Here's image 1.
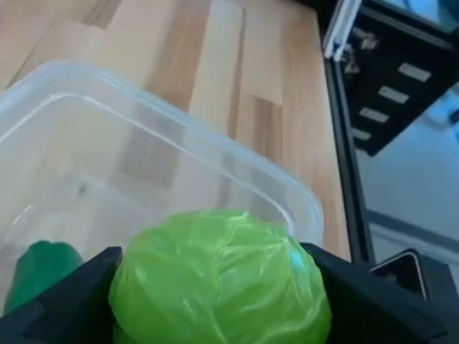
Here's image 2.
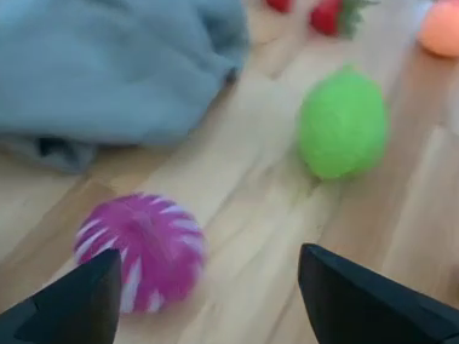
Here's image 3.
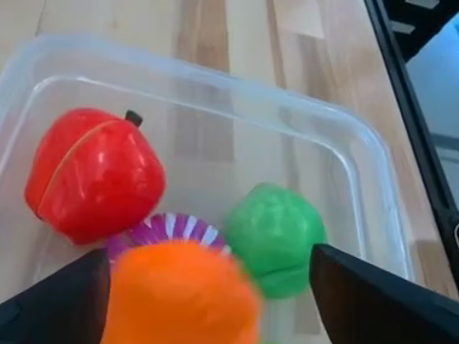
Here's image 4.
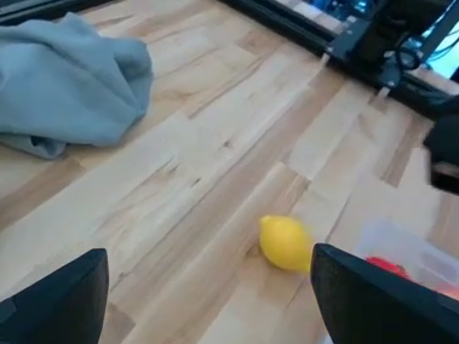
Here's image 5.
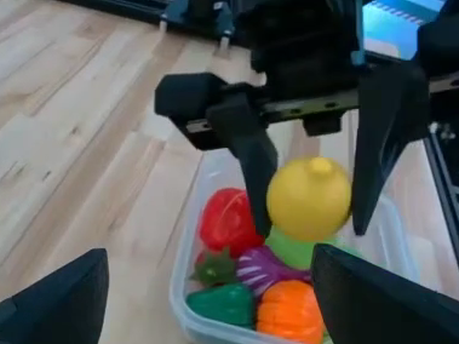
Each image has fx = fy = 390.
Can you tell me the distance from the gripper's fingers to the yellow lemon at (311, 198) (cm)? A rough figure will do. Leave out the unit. 11
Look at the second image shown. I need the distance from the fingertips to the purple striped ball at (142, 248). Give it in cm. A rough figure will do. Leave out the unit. 5
